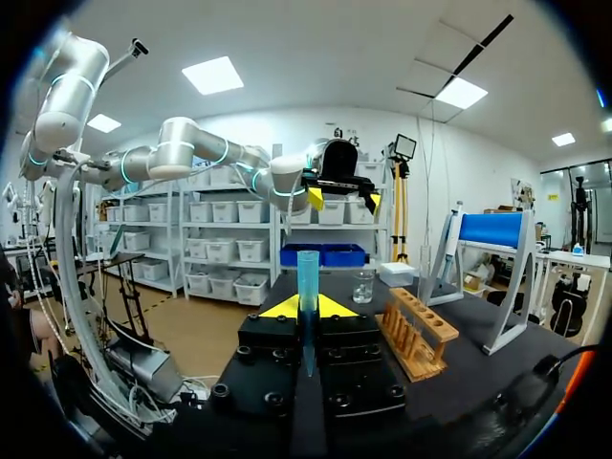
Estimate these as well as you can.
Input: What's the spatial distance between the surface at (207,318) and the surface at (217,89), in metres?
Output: Roughly 2.645 m.
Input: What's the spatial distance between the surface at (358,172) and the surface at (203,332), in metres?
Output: Roughly 2.192 m.
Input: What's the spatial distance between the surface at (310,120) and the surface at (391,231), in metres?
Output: Roughly 1.817 m.
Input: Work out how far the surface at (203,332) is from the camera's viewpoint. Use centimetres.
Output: Roughly 143.4 cm.
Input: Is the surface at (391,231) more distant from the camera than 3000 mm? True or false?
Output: False.
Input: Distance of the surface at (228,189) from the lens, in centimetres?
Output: Roughly 217.9 cm.
